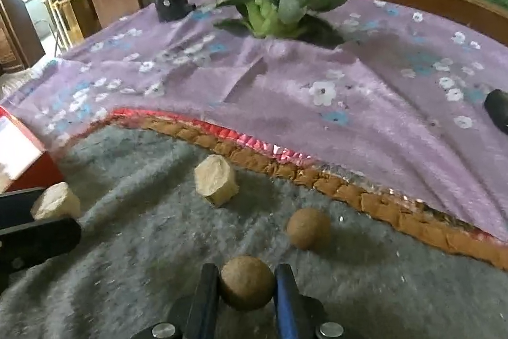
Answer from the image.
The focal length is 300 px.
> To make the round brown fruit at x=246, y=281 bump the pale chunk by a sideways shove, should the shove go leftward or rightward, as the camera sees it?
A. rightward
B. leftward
B.
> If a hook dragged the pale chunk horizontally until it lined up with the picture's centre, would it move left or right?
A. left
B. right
B.
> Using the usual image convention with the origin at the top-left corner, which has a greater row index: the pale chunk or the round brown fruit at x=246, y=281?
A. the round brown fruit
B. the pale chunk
A.
